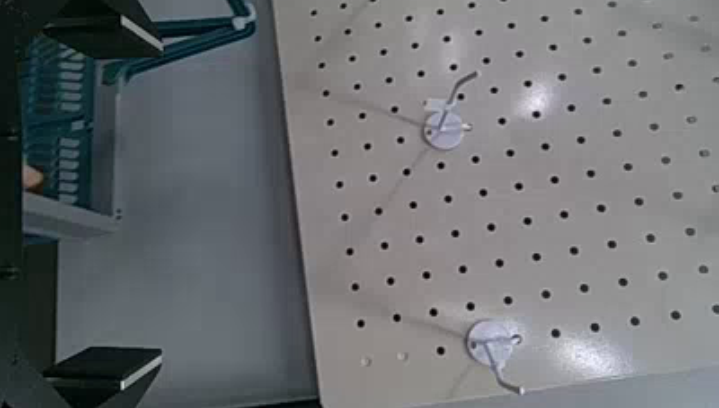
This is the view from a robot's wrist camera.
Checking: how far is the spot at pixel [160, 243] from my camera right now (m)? 0.371 m
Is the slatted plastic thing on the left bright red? No, it's teal.
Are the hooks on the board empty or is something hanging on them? Both hooks are empty.
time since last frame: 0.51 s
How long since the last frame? 0.51 s
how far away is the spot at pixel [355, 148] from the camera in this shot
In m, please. 0.339 m
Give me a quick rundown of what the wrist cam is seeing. A pale pegboard with rows of holes fills the right side, with two white round-based hooks mounted on it. On the left there's a teal slatted plastic item next to a grey surface. Dark gripper jaws show at the left edge.
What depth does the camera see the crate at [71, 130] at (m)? 0.287 m
